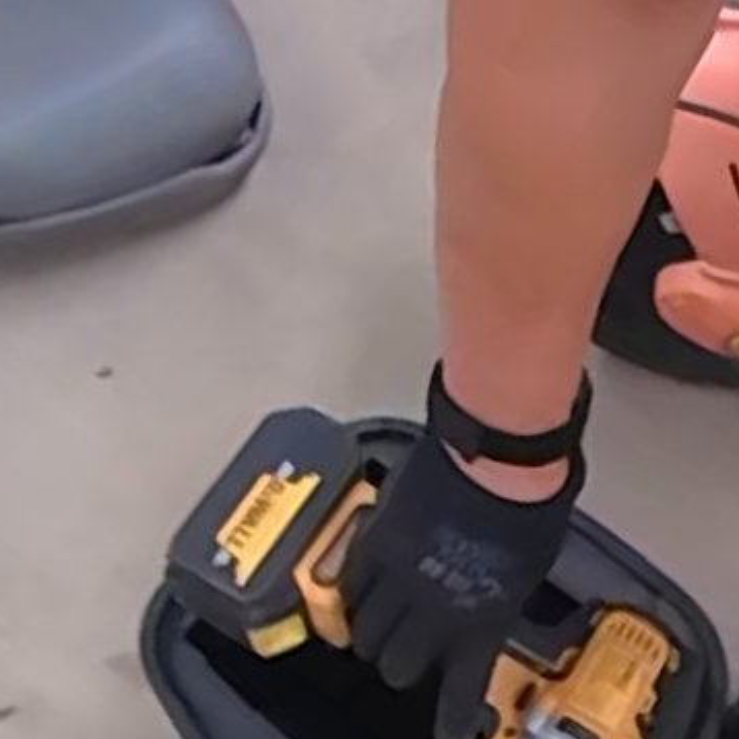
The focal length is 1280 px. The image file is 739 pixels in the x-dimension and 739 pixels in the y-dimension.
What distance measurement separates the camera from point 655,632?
0.657 meters

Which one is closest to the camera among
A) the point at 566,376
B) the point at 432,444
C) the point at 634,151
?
the point at 634,151

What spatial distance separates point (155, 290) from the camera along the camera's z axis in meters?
1.257

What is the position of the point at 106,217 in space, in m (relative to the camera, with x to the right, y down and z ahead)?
(-0.253, -0.146, 1.222)

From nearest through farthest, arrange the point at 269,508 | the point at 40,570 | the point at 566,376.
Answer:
the point at 566,376
the point at 269,508
the point at 40,570

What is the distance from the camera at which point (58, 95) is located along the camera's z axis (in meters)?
1.226

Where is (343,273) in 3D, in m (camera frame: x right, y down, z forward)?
(-0.026, -0.096, 1.279)

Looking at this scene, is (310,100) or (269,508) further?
(310,100)

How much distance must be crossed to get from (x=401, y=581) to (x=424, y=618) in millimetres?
22

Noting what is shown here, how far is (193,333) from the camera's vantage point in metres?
1.254

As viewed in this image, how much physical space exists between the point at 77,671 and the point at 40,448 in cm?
22.0

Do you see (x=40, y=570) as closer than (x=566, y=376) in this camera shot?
No

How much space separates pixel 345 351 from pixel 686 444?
12.55 inches

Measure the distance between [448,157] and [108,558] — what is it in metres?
0.826

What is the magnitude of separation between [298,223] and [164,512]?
1.025 feet

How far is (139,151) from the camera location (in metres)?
1.245

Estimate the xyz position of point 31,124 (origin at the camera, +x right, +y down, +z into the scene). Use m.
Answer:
(-0.321, -0.233, 1.205)

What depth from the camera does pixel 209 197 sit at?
4.192 feet

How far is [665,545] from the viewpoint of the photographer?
113.9 cm

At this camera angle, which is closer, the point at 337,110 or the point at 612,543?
the point at 612,543

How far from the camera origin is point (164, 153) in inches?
49.46

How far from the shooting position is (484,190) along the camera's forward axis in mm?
427

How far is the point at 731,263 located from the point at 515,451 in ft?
1.440
